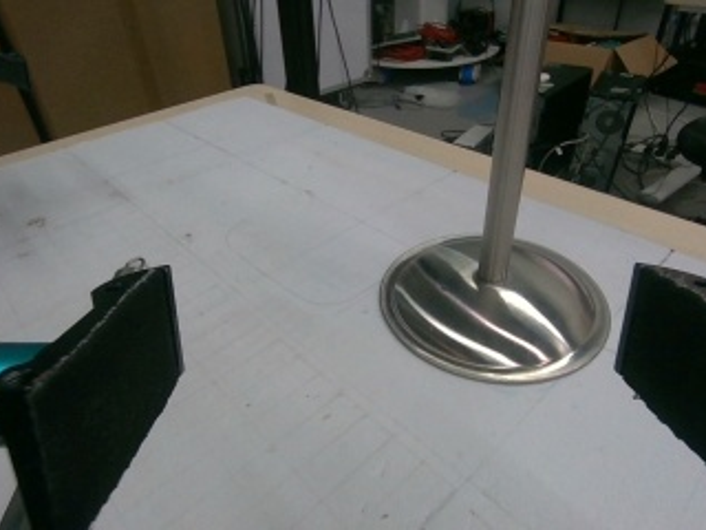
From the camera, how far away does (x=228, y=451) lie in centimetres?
23.9

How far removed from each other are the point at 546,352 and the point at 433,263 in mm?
103

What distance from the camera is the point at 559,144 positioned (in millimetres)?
1696

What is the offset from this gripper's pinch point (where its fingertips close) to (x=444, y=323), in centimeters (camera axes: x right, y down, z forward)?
(4.9, 2.9, 18.2)

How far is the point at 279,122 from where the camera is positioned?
0.62 m

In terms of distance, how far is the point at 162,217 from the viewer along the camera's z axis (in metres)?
0.43

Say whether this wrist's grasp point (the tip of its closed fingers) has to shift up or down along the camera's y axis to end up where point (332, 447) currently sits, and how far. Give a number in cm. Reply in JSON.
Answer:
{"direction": "down", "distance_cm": 8.4}

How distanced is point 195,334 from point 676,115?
8.137 feet

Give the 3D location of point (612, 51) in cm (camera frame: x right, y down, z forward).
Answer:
(116.5, -95.7, 215.5)

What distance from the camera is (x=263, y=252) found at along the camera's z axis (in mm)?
379

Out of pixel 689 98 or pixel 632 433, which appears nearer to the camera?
pixel 632 433

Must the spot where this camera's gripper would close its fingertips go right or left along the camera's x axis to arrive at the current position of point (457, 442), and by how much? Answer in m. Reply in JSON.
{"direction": "right", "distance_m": 0.044}

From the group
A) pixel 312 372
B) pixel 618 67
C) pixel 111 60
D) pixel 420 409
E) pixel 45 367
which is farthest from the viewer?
pixel 618 67

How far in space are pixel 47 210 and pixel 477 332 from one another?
0.42 metres

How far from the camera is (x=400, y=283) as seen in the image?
331mm

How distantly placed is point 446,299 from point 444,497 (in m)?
0.13

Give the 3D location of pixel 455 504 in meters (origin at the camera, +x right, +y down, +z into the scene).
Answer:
(0.045, 0.106, 0.212)

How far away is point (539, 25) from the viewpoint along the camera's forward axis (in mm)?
220

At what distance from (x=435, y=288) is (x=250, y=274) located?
13.6 centimetres

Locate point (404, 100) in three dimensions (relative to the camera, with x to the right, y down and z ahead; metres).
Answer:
(0.283, -0.898, 2.622)

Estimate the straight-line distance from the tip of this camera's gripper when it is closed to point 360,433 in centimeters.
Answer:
15.3

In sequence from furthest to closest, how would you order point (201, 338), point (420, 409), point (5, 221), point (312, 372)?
point (5, 221)
point (201, 338)
point (312, 372)
point (420, 409)

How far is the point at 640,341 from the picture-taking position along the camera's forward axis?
0.278 feet

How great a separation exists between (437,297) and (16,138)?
6.339 feet

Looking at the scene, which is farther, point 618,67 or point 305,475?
point 618,67

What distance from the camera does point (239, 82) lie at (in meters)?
2.00

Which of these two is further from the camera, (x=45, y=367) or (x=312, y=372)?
(x=312, y=372)
